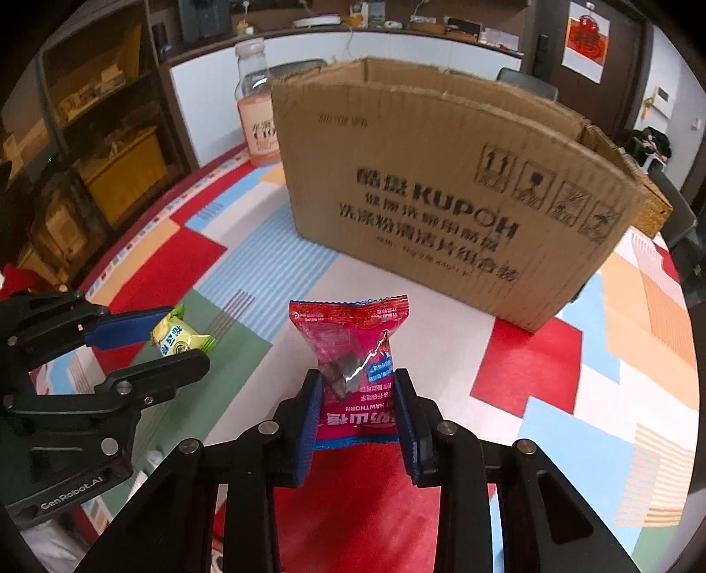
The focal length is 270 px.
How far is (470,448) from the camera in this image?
2.56 inches

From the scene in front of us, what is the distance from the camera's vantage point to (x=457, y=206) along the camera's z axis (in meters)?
0.140

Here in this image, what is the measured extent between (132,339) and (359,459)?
15.0cm

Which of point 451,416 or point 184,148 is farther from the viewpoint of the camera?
point 184,148

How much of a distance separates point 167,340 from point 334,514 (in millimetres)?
138

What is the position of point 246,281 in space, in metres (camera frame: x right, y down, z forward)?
(-0.097, -0.020, 0.226)

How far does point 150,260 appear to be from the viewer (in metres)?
0.246

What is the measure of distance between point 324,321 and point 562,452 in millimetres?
197

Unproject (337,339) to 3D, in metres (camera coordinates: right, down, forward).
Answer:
(-0.008, 0.015, 0.113)

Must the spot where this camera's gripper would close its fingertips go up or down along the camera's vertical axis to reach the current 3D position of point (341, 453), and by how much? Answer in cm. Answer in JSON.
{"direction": "down", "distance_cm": 5.7}

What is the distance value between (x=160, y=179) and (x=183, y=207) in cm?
82.3

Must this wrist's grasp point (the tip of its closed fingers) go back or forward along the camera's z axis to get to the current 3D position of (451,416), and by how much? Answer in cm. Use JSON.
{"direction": "forward", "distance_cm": 3.2}

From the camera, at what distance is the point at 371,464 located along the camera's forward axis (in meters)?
0.147

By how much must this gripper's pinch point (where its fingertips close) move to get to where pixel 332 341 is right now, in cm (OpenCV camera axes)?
(-1.2, -2.1, -1.6)

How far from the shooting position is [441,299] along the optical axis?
21.1 cm

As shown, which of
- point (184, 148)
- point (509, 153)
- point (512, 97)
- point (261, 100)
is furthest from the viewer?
point (184, 148)

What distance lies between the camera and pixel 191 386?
0.173 m

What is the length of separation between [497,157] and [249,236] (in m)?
0.235

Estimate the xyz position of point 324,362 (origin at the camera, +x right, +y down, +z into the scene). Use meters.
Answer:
(-0.013, 0.025, 0.112)

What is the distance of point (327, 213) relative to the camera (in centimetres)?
20.2

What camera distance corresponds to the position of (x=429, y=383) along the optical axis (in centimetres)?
17.5

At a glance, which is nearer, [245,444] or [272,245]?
[245,444]

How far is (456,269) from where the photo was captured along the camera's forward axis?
182 millimetres

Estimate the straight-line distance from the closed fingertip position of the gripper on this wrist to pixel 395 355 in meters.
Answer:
0.064

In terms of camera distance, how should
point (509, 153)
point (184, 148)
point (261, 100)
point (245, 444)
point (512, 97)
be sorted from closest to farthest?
point (245, 444)
point (509, 153)
point (512, 97)
point (261, 100)
point (184, 148)

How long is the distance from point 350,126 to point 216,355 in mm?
184
